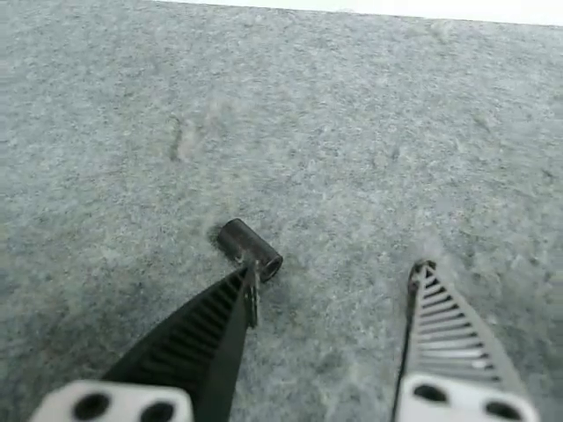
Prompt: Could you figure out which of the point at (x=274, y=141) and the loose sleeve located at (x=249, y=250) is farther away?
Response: The point at (x=274, y=141) is further.

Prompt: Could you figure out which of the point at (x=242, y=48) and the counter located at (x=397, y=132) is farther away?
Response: The point at (x=242, y=48) is further.

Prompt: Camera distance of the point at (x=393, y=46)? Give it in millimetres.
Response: It's about 354mm away.

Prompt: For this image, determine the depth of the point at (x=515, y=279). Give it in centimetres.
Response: The depth is 20.7cm.

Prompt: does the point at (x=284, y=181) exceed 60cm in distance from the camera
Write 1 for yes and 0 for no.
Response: 0

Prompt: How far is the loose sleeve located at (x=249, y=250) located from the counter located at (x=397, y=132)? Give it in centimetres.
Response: Around 14.7cm.

